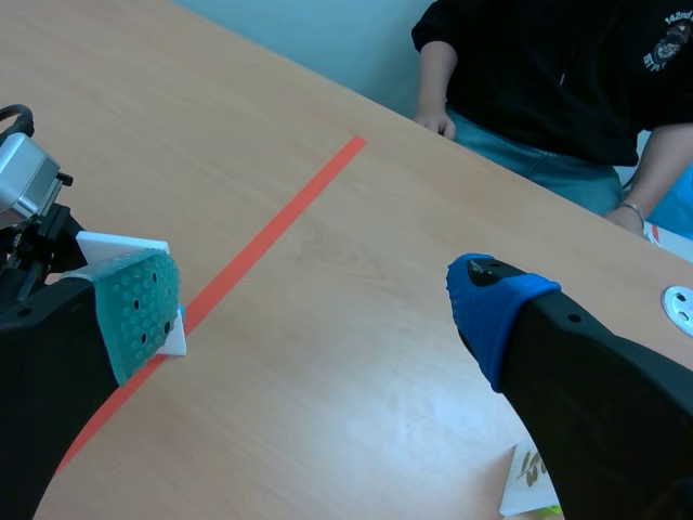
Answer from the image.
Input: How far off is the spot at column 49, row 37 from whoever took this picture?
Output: About 57 cm
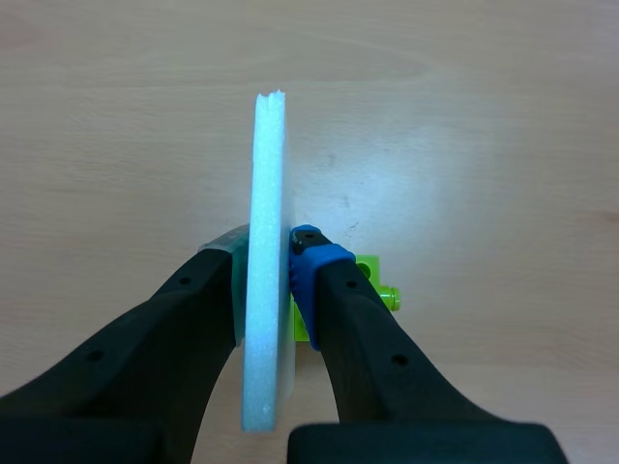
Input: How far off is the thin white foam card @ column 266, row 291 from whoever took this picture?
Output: About 8 cm
